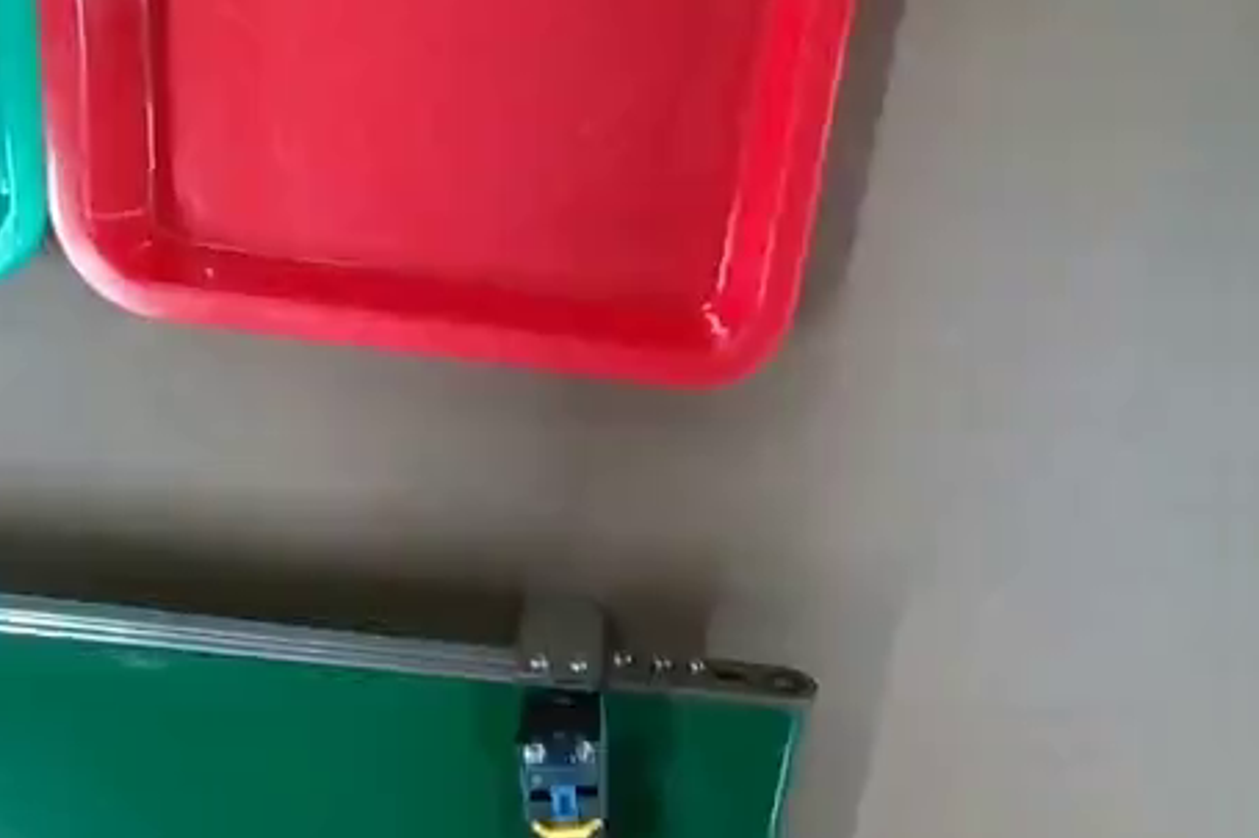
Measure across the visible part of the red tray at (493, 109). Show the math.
Real span ≈ 26.3 cm
Edge pixels: (48, 121), (828, 121)
Span in pixels = 828 − 48 = 780 px
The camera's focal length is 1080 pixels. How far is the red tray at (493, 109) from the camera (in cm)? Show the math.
Distance = focal length × real span / span in pixels = 1080 × 26.3 / 780 = 36.4 cm
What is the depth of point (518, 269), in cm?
40.7
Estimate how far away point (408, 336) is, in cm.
38.8
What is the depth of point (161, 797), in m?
0.41
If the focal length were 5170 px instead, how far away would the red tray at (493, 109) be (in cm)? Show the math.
Distance = focal length × real span / span in pixels = 5170 × 26.3 / 780 = 174.3 cm
